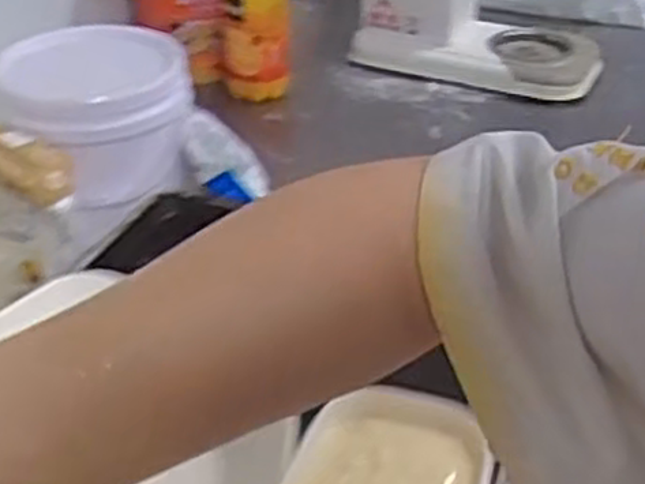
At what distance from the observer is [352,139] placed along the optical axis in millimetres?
1375

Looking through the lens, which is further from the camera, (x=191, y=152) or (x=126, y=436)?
(x=191, y=152)

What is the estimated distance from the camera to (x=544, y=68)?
4.816 ft

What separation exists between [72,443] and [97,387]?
18mm

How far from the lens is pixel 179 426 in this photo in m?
0.326

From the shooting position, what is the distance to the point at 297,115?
1.432 m

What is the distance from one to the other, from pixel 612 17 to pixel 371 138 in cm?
59.6

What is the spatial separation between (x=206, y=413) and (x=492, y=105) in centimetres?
118.3

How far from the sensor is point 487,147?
1.175ft

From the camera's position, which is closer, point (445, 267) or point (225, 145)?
point (445, 267)

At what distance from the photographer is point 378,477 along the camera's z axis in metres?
0.618

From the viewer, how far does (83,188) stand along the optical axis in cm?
106.0

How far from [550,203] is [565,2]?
149.7cm

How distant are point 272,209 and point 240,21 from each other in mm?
1109

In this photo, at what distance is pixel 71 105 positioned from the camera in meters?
1.041

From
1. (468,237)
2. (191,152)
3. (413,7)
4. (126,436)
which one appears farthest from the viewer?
(413,7)

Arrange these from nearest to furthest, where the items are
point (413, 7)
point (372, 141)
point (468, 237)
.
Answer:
point (468, 237), point (372, 141), point (413, 7)

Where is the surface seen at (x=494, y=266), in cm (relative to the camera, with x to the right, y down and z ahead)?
(6.1, 0.9, 34.0)

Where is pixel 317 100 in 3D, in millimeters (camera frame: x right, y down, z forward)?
(-8, -216, 1469)

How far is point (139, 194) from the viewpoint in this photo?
1104 millimetres

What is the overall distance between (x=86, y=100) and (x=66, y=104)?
0.84 inches

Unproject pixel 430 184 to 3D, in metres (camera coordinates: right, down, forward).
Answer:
(0.040, -0.021, 0.358)

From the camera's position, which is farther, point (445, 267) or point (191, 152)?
point (191, 152)
